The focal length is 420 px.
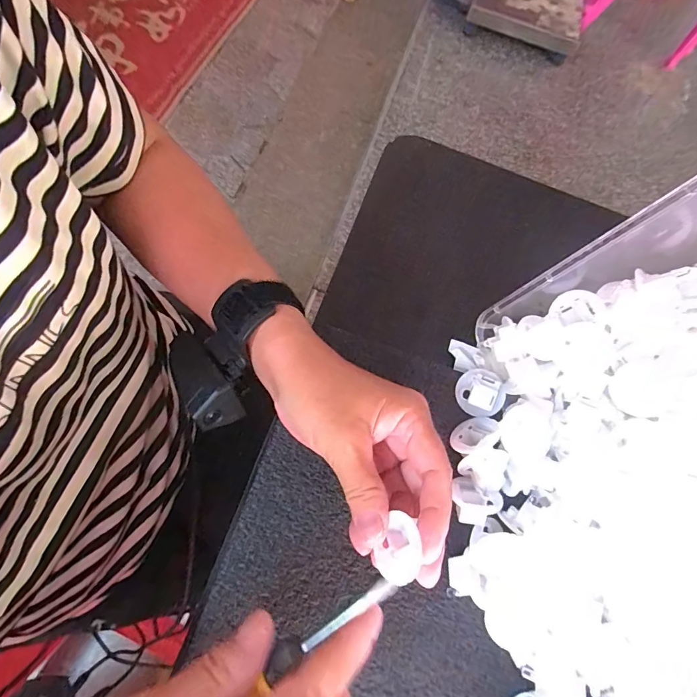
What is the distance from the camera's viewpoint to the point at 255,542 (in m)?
0.259

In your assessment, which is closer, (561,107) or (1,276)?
(1,276)

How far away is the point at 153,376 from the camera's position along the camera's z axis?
0.309m

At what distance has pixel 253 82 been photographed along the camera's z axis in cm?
129.6

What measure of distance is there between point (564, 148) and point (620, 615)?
151.9cm

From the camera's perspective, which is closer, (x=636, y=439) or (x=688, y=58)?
(x=636, y=439)

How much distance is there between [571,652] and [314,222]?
1126 millimetres

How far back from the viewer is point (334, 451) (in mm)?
227

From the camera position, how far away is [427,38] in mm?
1512

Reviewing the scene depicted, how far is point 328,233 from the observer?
3.947 ft

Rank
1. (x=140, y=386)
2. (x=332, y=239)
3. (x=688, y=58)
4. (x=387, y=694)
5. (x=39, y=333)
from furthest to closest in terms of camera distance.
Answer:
(x=688, y=58) → (x=332, y=239) → (x=140, y=386) → (x=387, y=694) → (x=39, y=333)

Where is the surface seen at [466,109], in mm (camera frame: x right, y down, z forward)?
(402, -815, 1418)

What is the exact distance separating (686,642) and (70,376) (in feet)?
1.261

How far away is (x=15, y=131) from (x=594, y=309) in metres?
0.328

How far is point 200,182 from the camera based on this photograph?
0.980ft

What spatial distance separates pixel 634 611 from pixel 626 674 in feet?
0.112

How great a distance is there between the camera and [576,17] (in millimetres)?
1466

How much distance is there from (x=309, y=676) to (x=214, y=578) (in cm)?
11.1

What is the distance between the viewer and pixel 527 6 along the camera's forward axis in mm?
1448

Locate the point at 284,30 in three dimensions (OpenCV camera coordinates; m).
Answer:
(-0.212, -1.052, 1.370)

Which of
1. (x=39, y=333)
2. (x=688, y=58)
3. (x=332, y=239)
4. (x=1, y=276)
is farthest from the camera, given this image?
(x=688, y=58)

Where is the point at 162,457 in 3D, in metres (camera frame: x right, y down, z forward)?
(-0.153, 0.090, 0.347)

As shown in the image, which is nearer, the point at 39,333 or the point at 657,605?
the point at 39,333
